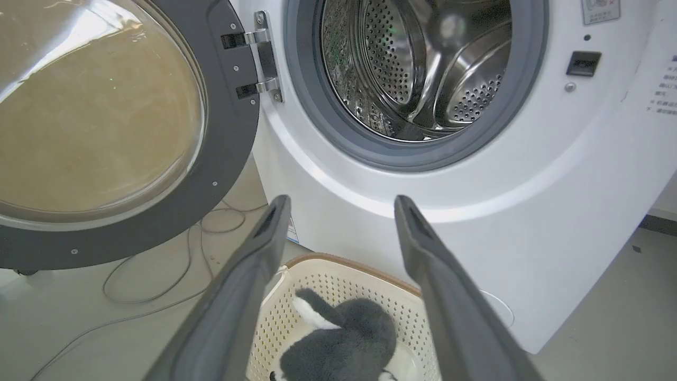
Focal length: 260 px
the point at (353,333) or the point at (201,226) farther away: point at (201,226)
the point at (572,242) z-depth (meters): 0.300
less depth (the point at (257,289) vs the point at (394,297)): point at (257,289)
closer: the point at (551,130) or the point at (223,254): point at (551,130)
the point at (551,130) ↔ the point at (572,242) distance (meters): 0.139
point-to-point distance the point at (201,226)–the point at (394,297) (meters): 0.670
straight-line distance the point at (223,254) to the point at (353,333) (meters): 0.474
